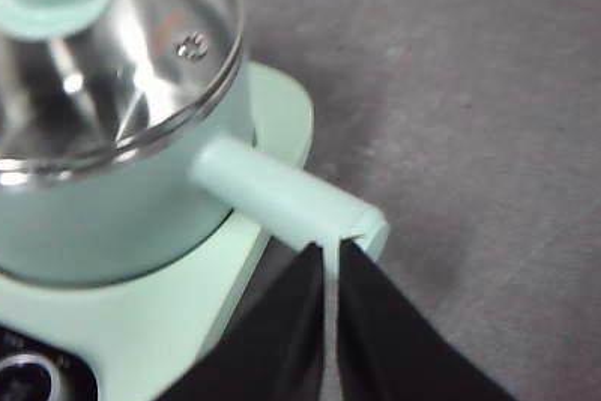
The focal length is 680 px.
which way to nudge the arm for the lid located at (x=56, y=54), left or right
left
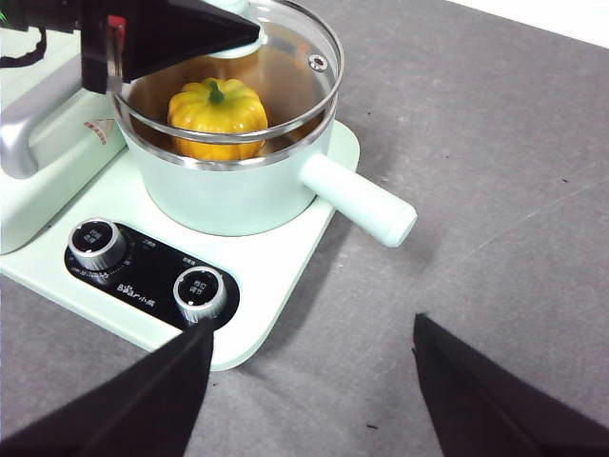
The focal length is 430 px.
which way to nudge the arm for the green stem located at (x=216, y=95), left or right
left
